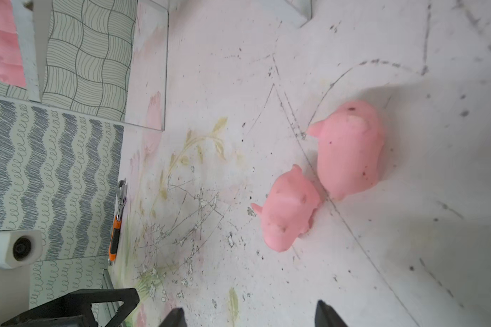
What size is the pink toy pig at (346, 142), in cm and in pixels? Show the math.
True size ≈ 3.9 cm
Opposite edges: (335, 111), (364, 189)
Apparent size = sqrt((364 - 335)^2 + (189 - 111)^2) = 83 px
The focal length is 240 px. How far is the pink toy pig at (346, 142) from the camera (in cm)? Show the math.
Depth = focal length * true size / apparent size = 240 * 3.9 / 83 = 11.3 cm
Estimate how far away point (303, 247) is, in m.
0.16
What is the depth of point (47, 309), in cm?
22.8
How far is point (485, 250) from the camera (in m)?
0.09
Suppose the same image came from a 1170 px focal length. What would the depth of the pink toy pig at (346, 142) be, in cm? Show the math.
Depth = focal length * true size / apparent size = 1170 * 3.9 / 83 = 55.0 cm
